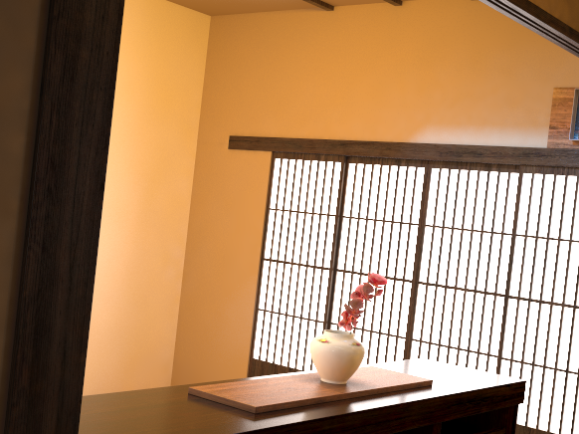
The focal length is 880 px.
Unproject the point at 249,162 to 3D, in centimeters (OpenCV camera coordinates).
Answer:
(-31, -41, 676)

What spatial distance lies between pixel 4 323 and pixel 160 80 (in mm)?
5141

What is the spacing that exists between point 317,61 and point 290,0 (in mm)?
468

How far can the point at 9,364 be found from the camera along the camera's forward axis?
5.96ft

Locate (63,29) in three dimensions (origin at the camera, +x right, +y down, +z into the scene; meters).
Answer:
(-0.47, -0.39, 1.83)

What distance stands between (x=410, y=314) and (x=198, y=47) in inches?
110

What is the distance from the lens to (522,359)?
17.4 ft

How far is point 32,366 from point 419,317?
641 cm

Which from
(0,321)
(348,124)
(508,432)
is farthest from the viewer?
(348,124)

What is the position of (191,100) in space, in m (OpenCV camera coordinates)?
(-0.78, -0.93, 7.04)

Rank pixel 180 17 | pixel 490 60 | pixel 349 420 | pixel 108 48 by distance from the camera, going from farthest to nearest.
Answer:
pixel 180 17, pixel 490 60, pixel 349 420, pixel 108 48

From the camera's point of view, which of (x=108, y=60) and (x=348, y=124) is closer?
(x=108, y=60)

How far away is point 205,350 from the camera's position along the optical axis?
272 inches

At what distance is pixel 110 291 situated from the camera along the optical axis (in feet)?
21.5

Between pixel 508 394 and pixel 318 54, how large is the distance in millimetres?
3549

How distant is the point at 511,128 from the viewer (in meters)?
5.43

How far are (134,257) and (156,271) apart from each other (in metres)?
0.26

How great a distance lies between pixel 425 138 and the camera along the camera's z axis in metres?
5.81

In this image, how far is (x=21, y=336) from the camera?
1816 millimetres

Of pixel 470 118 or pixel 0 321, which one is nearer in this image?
pixel 0 321

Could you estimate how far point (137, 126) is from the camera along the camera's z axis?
21.8 feet

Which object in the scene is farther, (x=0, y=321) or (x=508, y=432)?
(x=508, y=432)

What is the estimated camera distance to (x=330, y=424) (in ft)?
8.31
